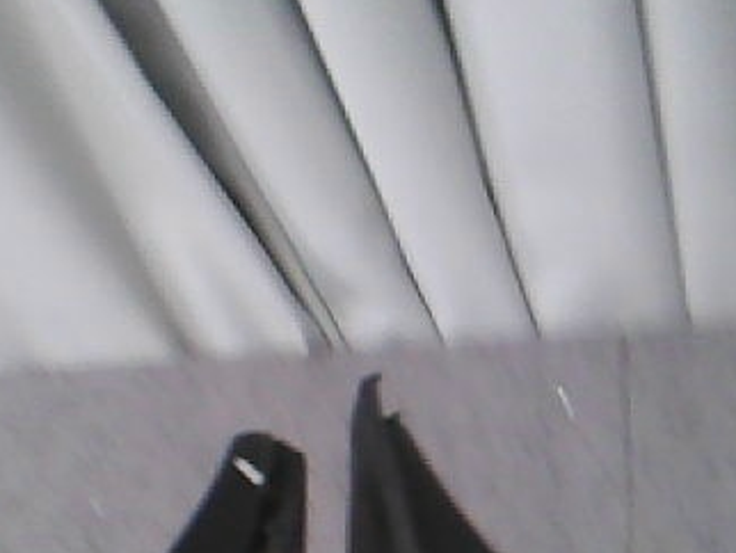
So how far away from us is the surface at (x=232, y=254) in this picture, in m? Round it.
Seen from the camera, the surface at (x=232, y=254) lies at a depth of 0.56 m.
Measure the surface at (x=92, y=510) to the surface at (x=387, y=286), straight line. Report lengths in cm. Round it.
The direct distance between the surface at (x=92, y=510) and the surface at (x=387, y=286) works out to 18 cm.
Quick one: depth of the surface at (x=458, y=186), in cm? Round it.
The estimated depth of the surface at (x=458, y=186) from the camera is 52 cm.
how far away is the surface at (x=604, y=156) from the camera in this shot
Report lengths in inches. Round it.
From the viewpoint of this photo, the surface at (x=604, y=156) is 19 in away.
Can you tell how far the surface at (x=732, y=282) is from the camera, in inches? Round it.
From the lens, the surface at (x=732, y=282) is about 21 in away.
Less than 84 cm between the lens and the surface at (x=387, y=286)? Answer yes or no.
yes
